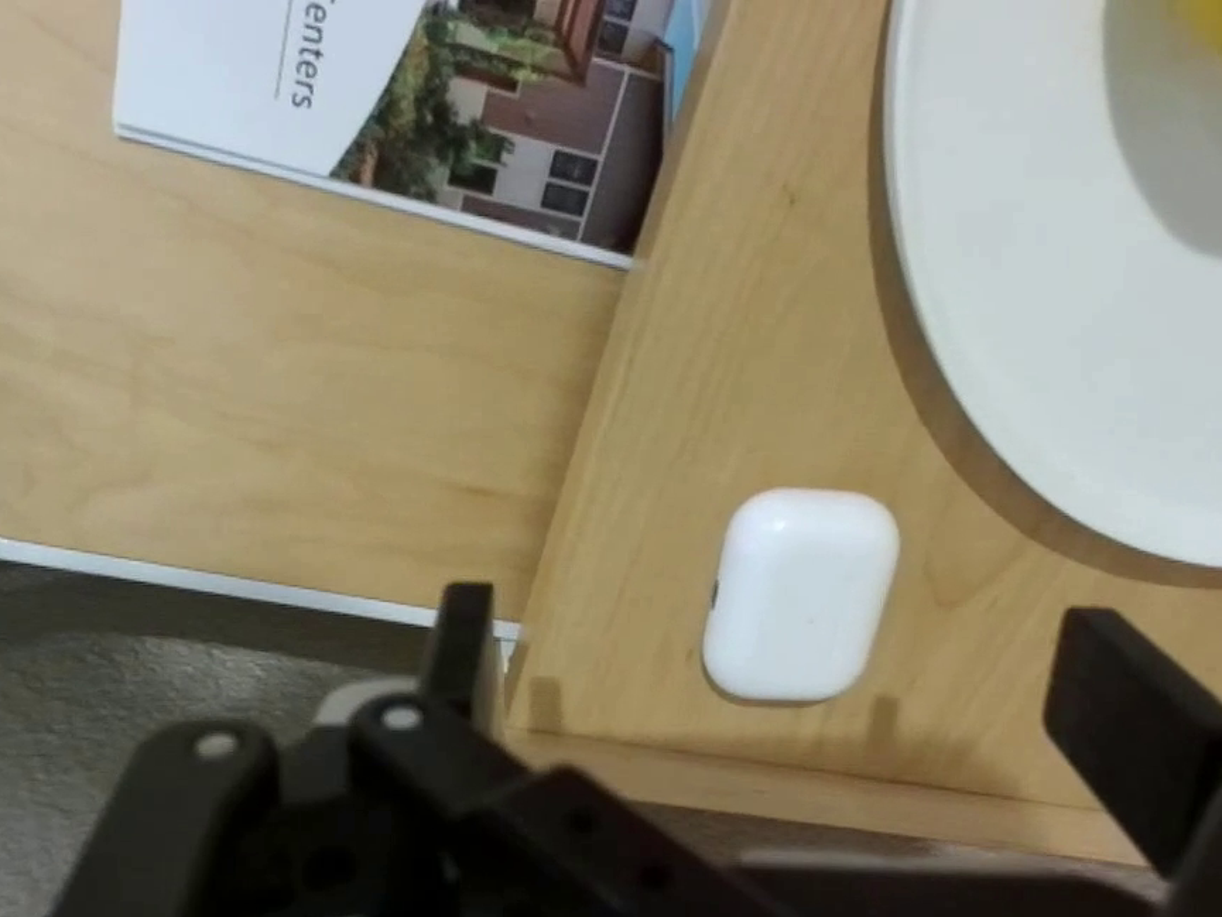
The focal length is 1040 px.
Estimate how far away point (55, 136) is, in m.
0.237
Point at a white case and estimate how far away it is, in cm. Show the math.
Position in the image: (803, 592)
Endpoints: (776, 704), (824, 489)
Size in pixels = √((824 − 776)² + (704 − 489)²) = 220 px
Actual size ≈ 5.8 cm
Depth = focal length × actual size ÷ size in pixels = 1040 × 5.8 ÷ 220 = 27.4 cm
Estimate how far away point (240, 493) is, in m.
0.285
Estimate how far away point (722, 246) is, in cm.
23.5
